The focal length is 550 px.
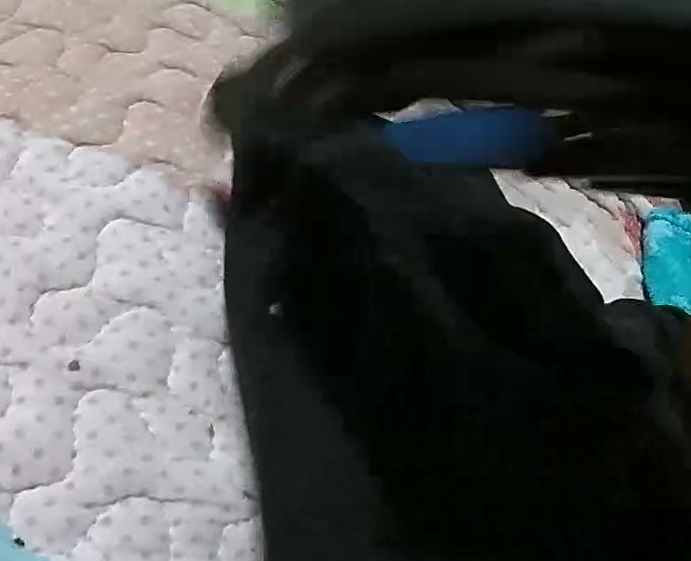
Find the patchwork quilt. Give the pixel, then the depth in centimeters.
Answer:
[78,318], 11.2 centimeters

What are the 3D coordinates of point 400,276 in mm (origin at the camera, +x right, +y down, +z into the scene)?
(16, -1, 155)

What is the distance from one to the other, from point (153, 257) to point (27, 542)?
0.074 metres

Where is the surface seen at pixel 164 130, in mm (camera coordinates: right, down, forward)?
(-52, -47, 153)

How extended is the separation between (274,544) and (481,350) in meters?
0.082

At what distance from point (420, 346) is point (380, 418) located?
2.4cm

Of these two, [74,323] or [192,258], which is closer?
[74,323]

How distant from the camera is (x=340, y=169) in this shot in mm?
165

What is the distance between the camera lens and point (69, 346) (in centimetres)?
10.8

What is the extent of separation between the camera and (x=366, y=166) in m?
0.170

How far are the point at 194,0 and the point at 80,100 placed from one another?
85 mm

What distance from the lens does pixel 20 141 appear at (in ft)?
0.406

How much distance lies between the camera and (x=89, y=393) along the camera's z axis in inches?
4.18

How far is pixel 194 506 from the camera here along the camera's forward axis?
0.108 m

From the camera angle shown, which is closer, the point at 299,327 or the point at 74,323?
the point at 74,323

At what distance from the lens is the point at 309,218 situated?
0.513 feet

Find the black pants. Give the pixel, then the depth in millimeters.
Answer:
(443, 390), 145 millimeters

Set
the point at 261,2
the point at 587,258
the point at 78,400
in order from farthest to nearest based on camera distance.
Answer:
1. the point at 587,258
2. the point at 261,2
3. the point at 78,400

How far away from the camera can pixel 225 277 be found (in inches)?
5.55
